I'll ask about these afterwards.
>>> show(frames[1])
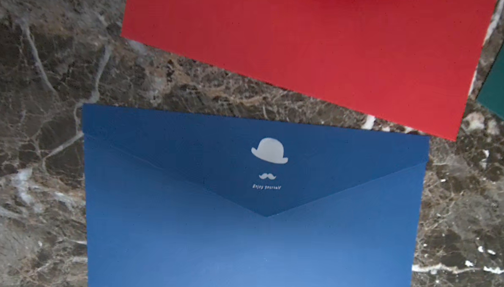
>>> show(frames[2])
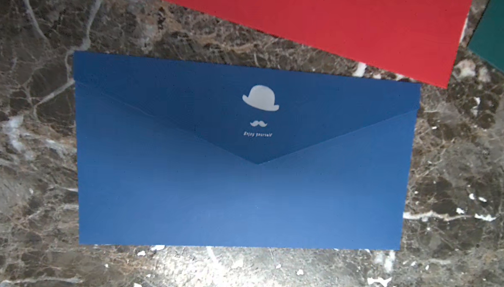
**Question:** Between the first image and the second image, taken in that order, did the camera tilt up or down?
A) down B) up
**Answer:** A

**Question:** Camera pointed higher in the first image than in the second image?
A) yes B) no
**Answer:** A

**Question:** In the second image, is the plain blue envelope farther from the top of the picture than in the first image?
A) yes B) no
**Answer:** B

